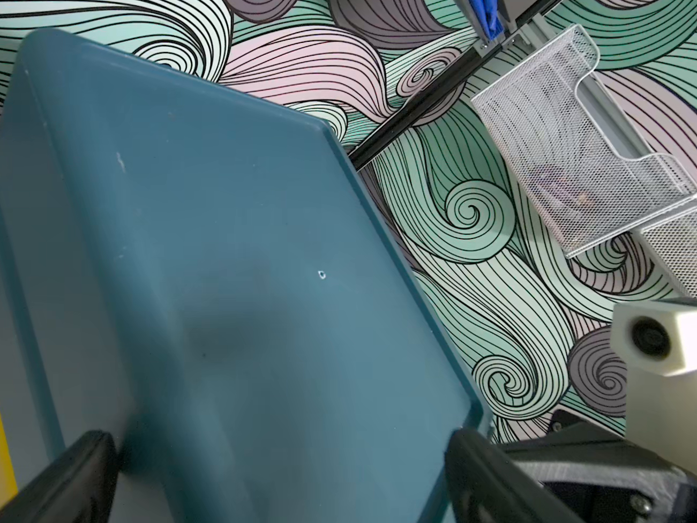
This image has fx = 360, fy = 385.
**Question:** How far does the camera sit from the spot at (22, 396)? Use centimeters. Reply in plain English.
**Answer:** The scene depth at the spot at (22, 396) is 13.2 cm.

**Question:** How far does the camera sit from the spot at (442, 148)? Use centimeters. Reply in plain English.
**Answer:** The scene depth at the spot at (442, 148) is 74.5 cm.

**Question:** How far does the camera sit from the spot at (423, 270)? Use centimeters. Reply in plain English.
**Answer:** The scene depth at the spot at (423, 270) is 79.5 cm.

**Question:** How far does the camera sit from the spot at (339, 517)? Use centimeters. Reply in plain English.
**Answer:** The scene depth at the spot at (339, 517) is 11.6 cm.

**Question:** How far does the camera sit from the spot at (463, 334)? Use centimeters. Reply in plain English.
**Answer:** The scene depth at the spot at (463, 334) is 77.8 cm.

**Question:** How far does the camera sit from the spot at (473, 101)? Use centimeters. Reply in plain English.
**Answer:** The scene depth at the spot at (473, 101) is 62.4 cm.

